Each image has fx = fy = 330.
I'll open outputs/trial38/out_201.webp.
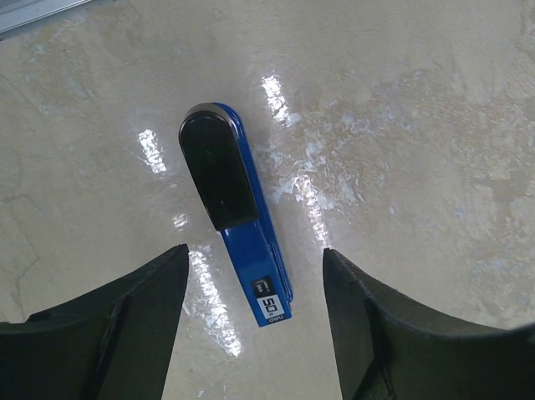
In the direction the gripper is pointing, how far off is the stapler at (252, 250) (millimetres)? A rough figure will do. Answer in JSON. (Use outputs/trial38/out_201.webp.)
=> {"value_mm": 26}
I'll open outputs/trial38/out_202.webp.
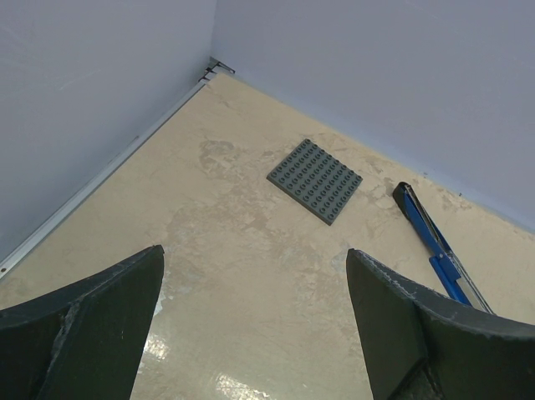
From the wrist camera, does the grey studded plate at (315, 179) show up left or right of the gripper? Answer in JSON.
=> {"value": "right"}
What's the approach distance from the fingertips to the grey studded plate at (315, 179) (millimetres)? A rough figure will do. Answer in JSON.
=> {"value_mm": 312}
